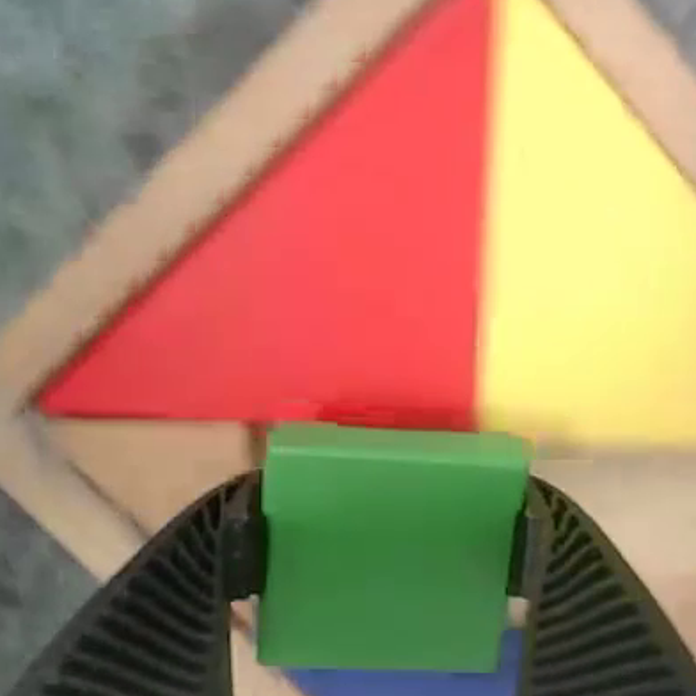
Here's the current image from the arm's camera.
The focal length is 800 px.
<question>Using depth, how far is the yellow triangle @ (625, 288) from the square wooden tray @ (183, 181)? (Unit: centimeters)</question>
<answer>7.1 centimeters</answer>
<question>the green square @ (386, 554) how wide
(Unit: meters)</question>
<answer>0.034 meters</answer>
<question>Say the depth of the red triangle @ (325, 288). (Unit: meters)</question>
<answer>0.125 meters</answer>
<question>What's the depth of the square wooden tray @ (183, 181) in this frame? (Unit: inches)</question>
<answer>4.8 inches</answer>
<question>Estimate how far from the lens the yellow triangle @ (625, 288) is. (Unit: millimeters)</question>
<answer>127 millimeters</answer>
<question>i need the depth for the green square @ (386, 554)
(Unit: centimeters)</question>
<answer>11.0 centimeters</answer>
